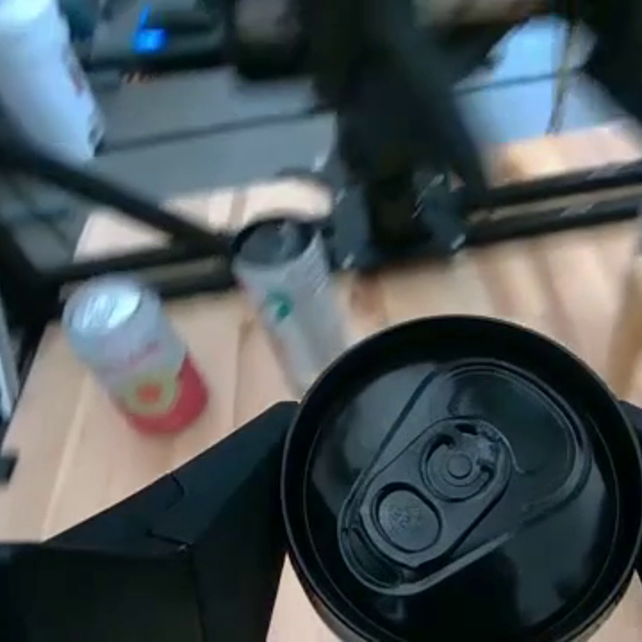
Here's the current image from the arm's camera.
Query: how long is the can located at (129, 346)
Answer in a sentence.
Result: I'd put the can located at (129, 346) at 13.2 cm.
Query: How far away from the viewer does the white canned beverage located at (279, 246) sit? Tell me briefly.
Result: Roughly 37.0 cm.
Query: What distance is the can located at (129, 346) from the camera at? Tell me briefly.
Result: Roughly 39.2 cm.
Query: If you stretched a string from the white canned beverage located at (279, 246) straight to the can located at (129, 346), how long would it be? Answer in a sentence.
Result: They're about 12.7 cm apart.
